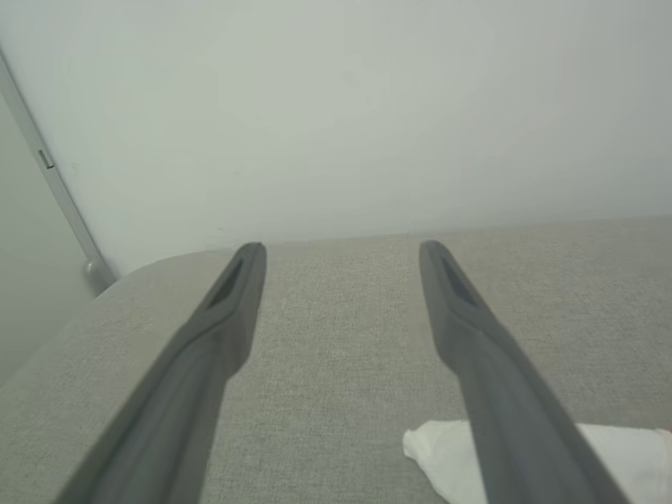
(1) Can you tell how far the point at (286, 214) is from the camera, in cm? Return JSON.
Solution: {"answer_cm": 68.4}
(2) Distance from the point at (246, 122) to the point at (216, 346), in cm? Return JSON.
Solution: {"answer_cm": 58.7}
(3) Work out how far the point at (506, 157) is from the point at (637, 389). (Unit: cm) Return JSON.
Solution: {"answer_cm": 41.9}
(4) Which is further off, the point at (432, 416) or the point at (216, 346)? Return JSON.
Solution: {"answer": "point at (432, 416)"}
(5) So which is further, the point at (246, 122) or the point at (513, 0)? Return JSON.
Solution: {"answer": "point at (246, 122)"}
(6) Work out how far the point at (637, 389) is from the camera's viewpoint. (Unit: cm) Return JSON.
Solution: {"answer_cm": 22.2}
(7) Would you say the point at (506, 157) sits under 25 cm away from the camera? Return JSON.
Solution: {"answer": false}
